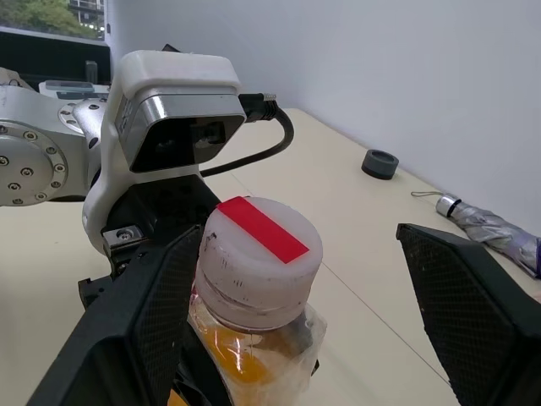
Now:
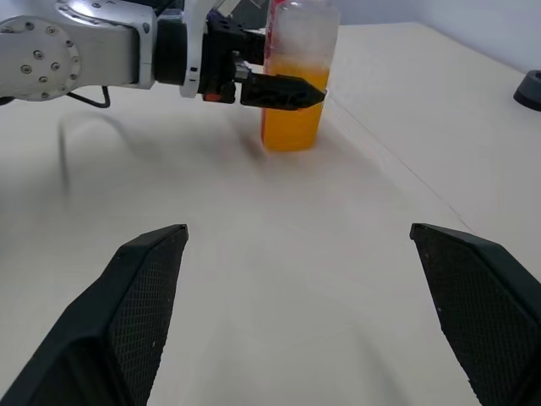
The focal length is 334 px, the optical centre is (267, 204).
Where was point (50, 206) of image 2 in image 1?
out of view
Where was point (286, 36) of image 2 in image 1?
hidden
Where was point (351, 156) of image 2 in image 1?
hidden
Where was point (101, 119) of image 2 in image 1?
hidden
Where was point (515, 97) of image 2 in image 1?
[362, 168]
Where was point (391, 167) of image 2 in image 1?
hidden
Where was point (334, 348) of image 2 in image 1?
hidden
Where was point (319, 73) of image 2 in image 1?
hidden
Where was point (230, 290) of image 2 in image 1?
hidden
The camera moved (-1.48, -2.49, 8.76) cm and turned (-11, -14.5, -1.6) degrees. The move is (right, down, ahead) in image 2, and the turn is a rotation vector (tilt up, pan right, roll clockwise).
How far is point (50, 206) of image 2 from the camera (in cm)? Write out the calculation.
Match in image 1: out of view, so can't triangulate
Depth ≈ 26.2 cm
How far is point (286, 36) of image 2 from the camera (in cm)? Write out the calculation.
Match in image 1: hidden, so can't triangulate
Depth ≈ 27.1 cm
